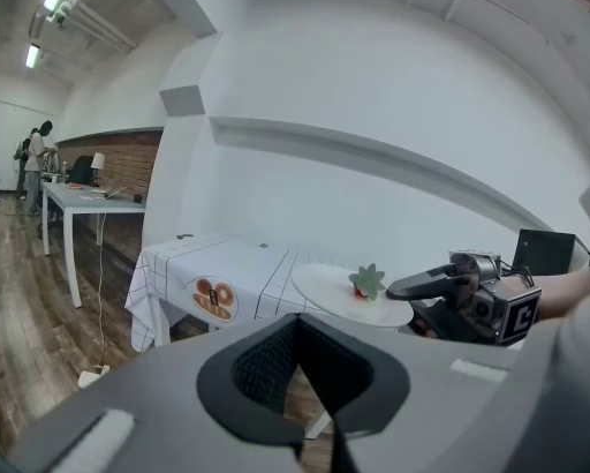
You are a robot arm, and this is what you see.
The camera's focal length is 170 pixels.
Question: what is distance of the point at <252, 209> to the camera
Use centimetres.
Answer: 112.8 cm

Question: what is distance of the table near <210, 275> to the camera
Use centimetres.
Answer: 44.4 cm

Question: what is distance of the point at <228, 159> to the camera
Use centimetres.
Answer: 112.4 cm

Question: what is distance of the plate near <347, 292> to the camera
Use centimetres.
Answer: 20.7 cm

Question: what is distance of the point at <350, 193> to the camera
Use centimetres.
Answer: 101.8 cm

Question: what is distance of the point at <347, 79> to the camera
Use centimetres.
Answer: 79.2 cm

